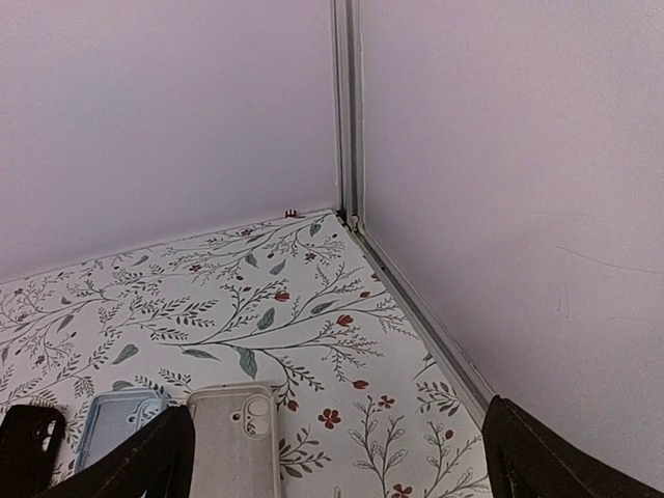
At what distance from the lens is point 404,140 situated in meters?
0.37

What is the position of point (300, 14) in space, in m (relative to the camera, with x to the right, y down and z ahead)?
(-0.043, -0.301, 0.388)

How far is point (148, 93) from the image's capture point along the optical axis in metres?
0.38

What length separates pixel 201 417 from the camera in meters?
0.24

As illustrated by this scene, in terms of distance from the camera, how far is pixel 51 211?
0.40 metres

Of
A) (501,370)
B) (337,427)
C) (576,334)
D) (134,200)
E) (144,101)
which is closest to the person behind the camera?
(576,334)

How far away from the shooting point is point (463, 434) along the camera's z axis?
8.81 inches

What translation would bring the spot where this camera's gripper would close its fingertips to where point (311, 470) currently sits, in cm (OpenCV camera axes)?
(-1.6, 10.0, 11.6)

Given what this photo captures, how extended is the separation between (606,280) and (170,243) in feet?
1.60

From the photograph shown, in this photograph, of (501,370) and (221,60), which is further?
(221,60)

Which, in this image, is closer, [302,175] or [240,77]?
[240,77]

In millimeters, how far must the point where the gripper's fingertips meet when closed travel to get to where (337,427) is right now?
165

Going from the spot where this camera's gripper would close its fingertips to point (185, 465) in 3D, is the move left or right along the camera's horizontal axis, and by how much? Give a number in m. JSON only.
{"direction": "left", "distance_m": 0.047}

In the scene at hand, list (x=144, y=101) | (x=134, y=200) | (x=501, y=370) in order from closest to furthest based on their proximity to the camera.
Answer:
1. (x=501, y=370)
2. (x=144, y=101)
3. (x=134, y=200)

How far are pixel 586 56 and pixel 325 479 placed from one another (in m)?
0.30

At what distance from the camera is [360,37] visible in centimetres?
39.8

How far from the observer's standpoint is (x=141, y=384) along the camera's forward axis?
10.52 inches

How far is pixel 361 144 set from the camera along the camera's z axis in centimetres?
47.9

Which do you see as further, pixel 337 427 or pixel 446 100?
pixel 446 100

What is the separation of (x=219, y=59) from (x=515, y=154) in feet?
1.19

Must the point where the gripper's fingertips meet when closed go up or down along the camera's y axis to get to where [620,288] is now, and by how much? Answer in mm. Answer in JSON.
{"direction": "up", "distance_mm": 29}

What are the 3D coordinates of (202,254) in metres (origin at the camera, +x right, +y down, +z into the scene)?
(-0.168, 0.009, 0.433)

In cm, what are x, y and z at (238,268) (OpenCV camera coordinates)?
(-11.3, 2.4, 40.6)

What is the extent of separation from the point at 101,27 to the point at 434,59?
15.31 inches

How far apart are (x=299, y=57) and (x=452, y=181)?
272 millimetres

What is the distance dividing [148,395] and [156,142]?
31.7 centimetres

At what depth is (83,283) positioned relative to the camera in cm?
38.8
